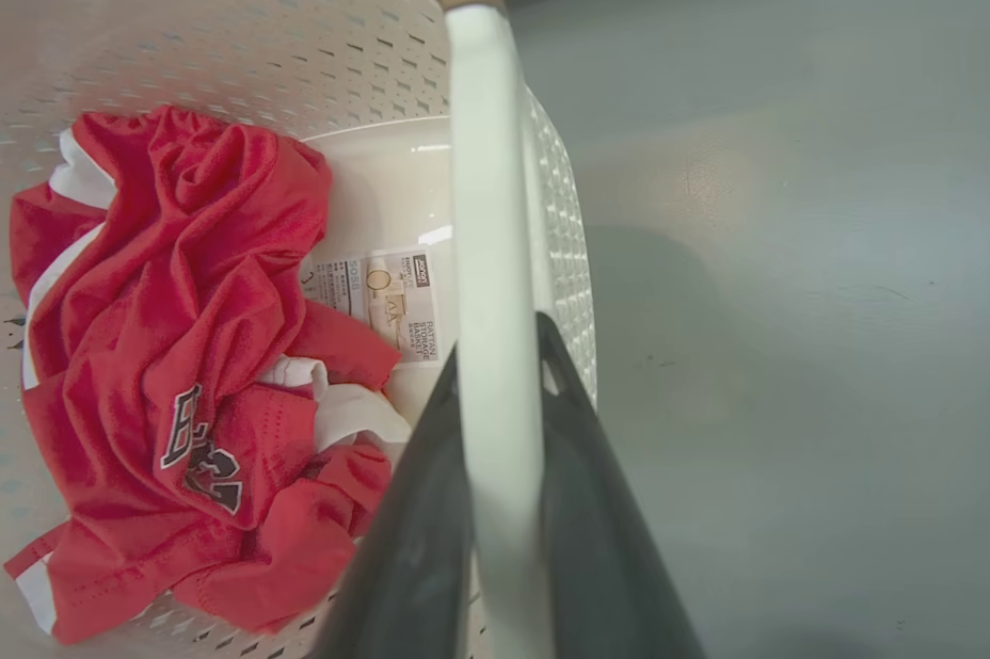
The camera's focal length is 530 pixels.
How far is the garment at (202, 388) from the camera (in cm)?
21.5
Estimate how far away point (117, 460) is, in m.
0.201
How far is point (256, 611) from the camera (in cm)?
20.5
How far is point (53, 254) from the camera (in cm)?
23.2
